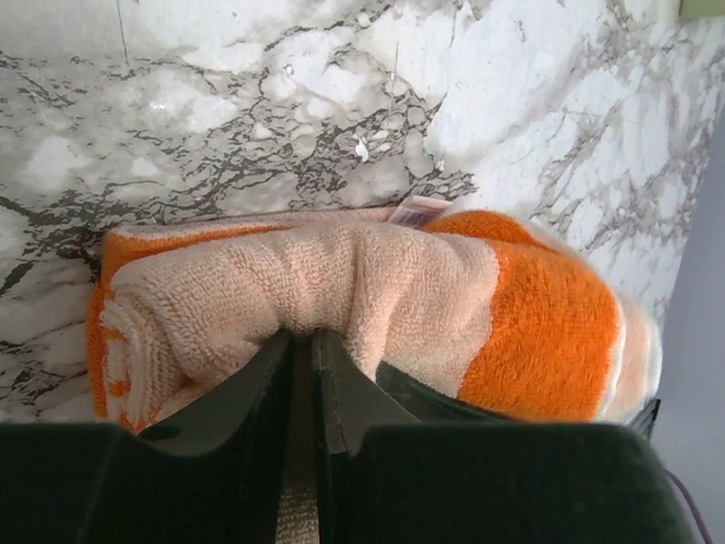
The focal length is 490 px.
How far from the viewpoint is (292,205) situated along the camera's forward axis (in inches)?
6.98

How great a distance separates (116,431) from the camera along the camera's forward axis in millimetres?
33

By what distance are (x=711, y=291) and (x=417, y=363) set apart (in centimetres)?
73.1

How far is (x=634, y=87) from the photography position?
0.402 m

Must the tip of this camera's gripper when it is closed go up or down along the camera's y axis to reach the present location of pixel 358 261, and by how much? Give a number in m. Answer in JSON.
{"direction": "up", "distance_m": 0.023}

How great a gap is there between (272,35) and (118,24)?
49 mm

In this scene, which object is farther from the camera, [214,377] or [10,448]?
[214,377]

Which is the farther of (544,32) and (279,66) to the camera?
(544,32)

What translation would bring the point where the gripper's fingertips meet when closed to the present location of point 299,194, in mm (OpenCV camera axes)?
(-5, -49, 30)

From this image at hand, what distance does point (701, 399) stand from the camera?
2.498 feet

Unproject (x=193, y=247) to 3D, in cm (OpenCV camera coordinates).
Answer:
(-4.6, -0.7, 13.1)

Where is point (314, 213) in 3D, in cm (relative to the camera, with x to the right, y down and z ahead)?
(-1.8, -2.2, 18.2)

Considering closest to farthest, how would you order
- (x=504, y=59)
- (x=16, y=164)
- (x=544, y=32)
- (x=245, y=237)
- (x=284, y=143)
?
(x=16, y=164)
(x=245, y=237)
(x=284, y=143)
(x=504, y=59)
(x=544, y=32)

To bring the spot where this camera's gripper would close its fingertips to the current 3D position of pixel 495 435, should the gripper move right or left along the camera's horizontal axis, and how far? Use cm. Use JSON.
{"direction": "right", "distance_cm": 2.8}

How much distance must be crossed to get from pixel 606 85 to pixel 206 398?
0.370 metres

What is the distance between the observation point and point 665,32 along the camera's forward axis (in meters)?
0.419

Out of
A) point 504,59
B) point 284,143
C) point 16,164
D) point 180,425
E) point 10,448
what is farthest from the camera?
point 504,59

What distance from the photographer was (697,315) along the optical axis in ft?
2.414

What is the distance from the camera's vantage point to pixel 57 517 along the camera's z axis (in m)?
0.029

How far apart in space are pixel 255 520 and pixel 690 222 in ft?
2.499

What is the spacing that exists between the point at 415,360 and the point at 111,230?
9.8 centimetres

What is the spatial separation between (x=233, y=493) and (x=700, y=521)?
3.236 feet

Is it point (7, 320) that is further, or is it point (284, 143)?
point (284, 143)

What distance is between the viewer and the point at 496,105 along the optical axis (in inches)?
10.26

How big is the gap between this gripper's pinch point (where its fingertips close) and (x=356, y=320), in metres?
0.018

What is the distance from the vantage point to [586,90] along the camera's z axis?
0.336m

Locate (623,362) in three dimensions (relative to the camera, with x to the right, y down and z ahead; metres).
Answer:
(0.092, 0.032, 0.180)
